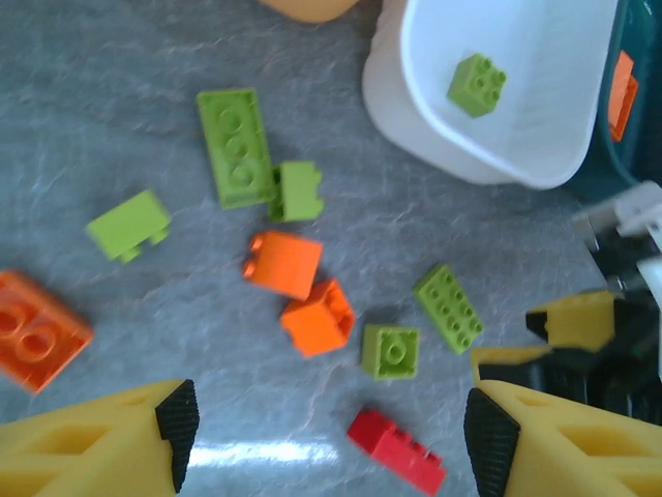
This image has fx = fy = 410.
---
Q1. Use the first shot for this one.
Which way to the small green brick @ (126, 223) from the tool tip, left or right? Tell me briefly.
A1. Left, as far as I can tell.

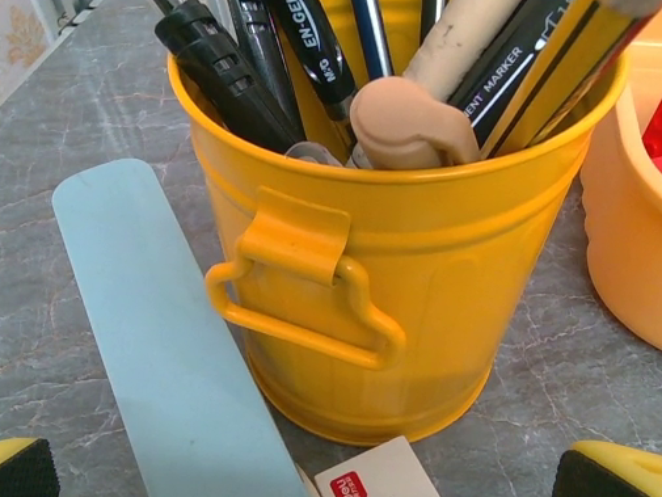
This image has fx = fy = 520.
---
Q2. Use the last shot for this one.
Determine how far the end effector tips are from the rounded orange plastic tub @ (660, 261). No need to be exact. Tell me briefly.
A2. approx 5 in

